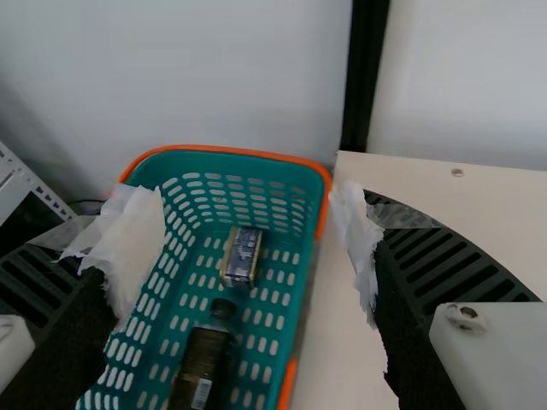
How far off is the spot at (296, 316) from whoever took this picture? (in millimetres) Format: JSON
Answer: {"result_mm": 313}
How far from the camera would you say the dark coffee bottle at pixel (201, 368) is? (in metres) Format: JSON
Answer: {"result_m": 0.417}
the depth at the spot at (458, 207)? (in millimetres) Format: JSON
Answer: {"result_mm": 431}
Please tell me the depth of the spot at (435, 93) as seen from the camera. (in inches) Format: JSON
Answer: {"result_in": 17.3}
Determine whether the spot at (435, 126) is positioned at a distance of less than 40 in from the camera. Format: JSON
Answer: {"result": true}
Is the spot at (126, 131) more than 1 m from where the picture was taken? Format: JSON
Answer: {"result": false}
